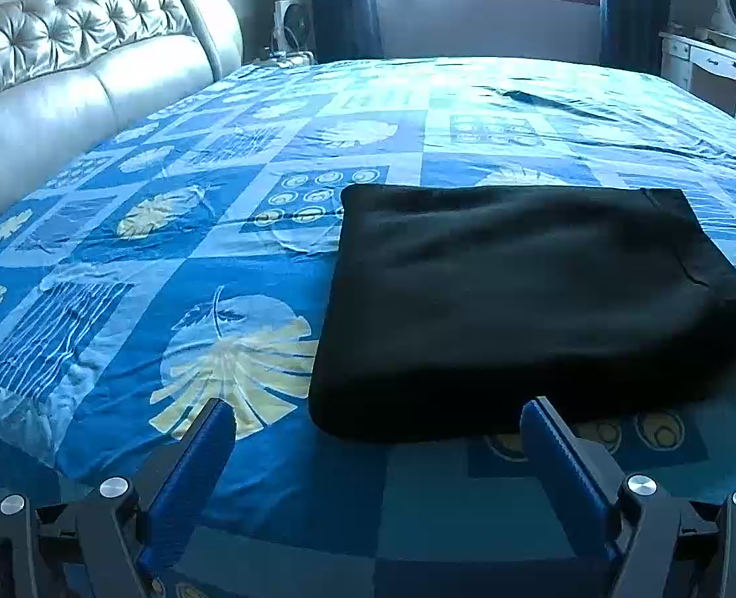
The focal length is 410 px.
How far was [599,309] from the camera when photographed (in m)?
0.20

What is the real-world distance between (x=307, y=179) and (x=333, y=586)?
0.45m

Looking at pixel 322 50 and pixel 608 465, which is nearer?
pixel 608 465

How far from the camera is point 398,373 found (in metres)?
0.19

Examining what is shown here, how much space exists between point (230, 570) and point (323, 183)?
425mm

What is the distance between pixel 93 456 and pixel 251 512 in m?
0.12

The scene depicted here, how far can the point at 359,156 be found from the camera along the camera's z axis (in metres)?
0.55

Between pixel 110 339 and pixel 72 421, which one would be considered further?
pixel 110 339

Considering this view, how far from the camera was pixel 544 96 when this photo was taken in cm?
76.3

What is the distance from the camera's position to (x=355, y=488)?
192 mm

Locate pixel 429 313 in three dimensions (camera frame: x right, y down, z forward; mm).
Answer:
(33, 8, 219)

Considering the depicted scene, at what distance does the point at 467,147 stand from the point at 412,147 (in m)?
0.08

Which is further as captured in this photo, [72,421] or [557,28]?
[557,28]

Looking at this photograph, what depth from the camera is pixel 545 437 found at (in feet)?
0.32

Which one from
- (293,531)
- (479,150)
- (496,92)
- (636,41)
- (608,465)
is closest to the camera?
(608,465)

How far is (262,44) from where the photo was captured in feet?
7.38

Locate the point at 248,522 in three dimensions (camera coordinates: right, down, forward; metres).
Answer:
(-0.062, 0.114, 0.180)

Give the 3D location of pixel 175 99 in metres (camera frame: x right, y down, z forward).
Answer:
(-0.676, -0.691, 1.178)

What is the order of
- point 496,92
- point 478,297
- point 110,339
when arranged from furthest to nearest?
point 496,92
point 110,339
point 478,297

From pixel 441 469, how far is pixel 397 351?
67mm

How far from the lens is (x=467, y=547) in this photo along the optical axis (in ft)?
0.53

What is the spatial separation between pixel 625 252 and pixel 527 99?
656 mm

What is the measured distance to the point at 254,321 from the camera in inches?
11.48
